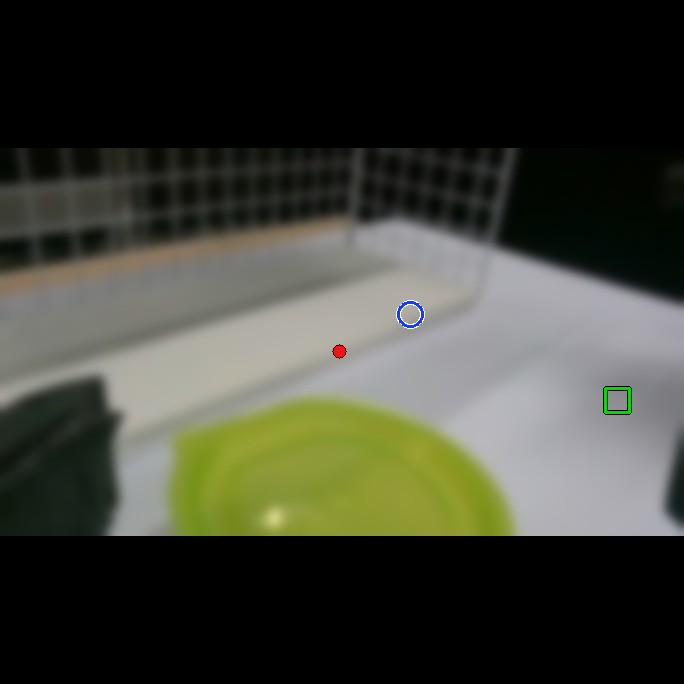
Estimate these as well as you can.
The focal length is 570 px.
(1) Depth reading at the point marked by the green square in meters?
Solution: ~0.388 meters
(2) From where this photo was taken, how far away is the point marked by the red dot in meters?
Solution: ~0.381 meters
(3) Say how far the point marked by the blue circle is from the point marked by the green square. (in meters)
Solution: ~0.160 meters
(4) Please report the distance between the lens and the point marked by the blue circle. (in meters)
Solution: ~0.446 meters
